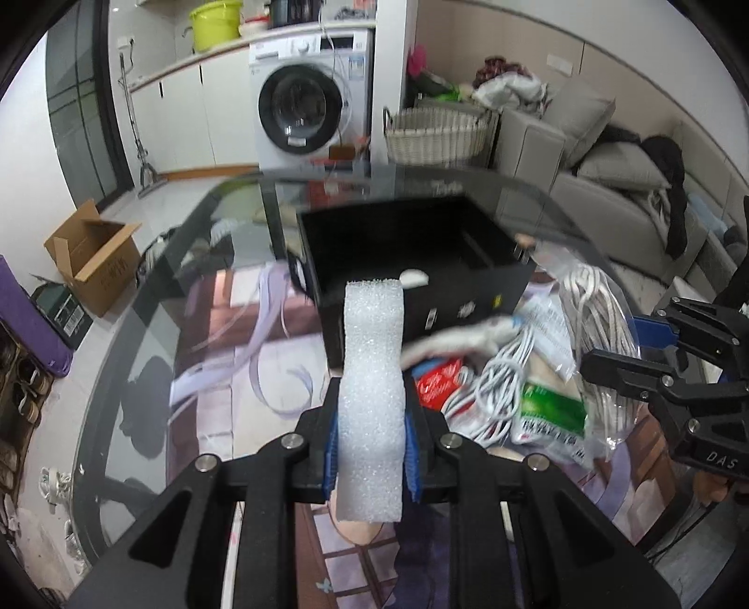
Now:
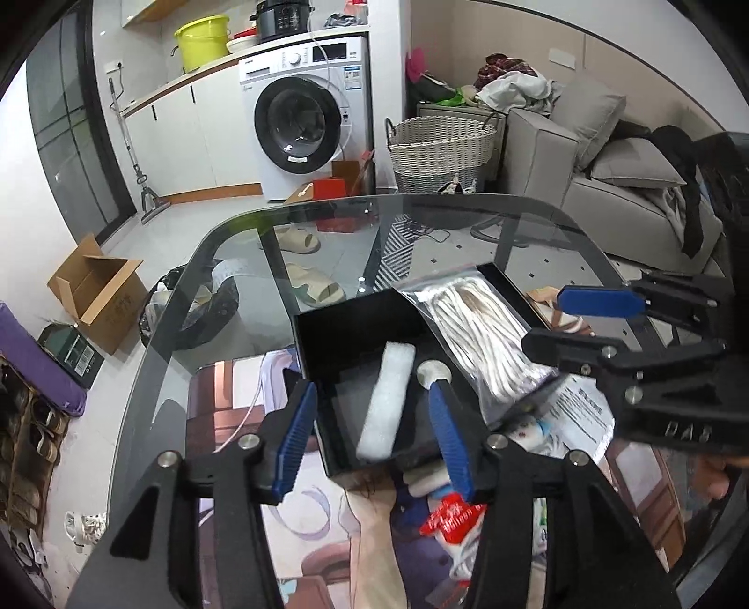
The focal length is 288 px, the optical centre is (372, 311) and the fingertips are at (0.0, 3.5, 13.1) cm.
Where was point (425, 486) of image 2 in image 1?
[407, 359]
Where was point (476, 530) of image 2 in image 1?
[455, 396]
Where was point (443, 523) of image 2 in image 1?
[423, 393]
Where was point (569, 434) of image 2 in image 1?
[540, 340]
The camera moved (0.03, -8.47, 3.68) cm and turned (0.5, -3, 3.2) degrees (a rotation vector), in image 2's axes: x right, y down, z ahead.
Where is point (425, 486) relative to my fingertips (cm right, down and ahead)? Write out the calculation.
Same point in image 1: (407, 359)
Lens distortion: too large to triangulate
Estimated depth ≈ 16.8 cm
Right of the camera ≈ 3.6 cm
Down from the camera ≈ 12.0 cm
Offset = (right, down, depth) − fingertips = (3.6, 12.0, 16.8) − (0.0, 3.5, 13.1) = (3.6, 8.5, 3.7) cm
Is that point where the fingertips would close? no
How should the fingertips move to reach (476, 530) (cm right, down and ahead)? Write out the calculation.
Same point in image 1: (455, 396)
Lens distortion: too large to triangulate
Estimated depth ≈ 13.1 cm
Right of the camera ≈ 6.4 cm
Down from the camera ≈ 13.6 cm
Offset = (right, down, depth) − fingertips = (6.4, 13.6, 13.1) − (0.0, 3.5, 13.1) = (6.4, 10.1, 0.0) cm
Is that point where the fingertips would close? no
